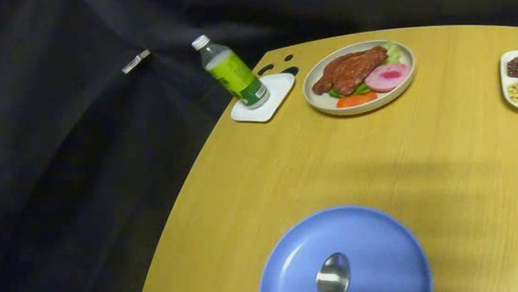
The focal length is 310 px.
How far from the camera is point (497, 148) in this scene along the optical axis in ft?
0.962

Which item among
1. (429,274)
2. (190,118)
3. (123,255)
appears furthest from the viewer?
(190,118)

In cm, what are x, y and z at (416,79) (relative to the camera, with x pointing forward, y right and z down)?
(46.3, 25.1, -14.2)

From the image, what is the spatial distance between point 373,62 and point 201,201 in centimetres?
42.8

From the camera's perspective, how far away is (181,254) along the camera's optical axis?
0.521 m

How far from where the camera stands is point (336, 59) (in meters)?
0.598

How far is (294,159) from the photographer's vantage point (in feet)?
1.621

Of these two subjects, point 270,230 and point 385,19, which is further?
point 385,19

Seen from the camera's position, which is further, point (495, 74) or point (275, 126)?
point (275, 126)

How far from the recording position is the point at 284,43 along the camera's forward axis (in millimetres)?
861

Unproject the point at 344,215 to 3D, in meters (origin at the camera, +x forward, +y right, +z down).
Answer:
(0.337, 0.098, 0.092)

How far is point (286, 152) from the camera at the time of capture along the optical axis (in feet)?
1.700

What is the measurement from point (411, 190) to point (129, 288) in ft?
3.149

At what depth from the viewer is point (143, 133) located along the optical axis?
1.005 metres

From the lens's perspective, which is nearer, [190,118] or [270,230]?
[270,230]

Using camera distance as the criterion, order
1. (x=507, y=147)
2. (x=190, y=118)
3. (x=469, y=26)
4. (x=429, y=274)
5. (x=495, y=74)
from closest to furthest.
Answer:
(x=429, y=274), (x=507, y=147), (x=495, y=74), (x=469, y=26), (x=190, y=118)

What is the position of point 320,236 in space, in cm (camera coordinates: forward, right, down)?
(34.9, 7.3, 12.5)

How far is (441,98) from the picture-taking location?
1.321 ft

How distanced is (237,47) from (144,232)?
0.735 metres

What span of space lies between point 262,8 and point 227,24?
0.139m

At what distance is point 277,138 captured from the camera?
1.836ft

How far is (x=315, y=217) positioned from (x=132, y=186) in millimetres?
792

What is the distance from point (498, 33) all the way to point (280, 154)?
517 millimetres
